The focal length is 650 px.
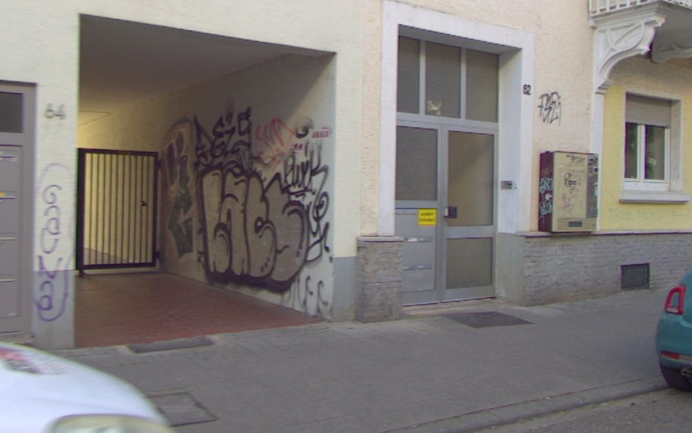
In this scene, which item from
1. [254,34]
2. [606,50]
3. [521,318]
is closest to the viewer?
[254,34]

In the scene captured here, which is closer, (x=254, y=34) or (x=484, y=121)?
(x=254, y=34)

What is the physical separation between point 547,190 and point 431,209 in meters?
1.71

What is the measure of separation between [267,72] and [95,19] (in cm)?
281

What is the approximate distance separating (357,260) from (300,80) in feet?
6.90

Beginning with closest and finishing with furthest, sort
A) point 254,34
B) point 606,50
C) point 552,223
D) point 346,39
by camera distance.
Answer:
point 254,34
point 346,39
point 552,223
point 606,50

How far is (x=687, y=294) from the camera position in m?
5.84

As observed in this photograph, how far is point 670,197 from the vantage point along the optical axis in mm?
11359

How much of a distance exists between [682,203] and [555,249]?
362cm

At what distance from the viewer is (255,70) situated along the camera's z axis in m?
8.31

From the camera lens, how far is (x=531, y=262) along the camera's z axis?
8975 millimetres

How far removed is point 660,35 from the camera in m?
10.6

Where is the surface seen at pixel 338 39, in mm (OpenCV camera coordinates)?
(-88, -1851, 7039)

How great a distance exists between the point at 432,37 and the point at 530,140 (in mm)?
1959

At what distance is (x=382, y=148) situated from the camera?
24.6ft

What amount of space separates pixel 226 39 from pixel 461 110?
3602 mm

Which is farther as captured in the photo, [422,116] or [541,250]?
[541,250]

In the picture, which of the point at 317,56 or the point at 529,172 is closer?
the point at 317,56

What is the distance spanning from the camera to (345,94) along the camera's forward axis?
7128 mm

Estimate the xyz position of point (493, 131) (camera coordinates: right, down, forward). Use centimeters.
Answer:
(197, -112, 909)

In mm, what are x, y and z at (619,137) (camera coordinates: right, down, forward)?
(4096, -1174, 10446)

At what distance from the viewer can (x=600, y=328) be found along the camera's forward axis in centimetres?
795

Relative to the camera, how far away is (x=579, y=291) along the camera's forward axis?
964 cm
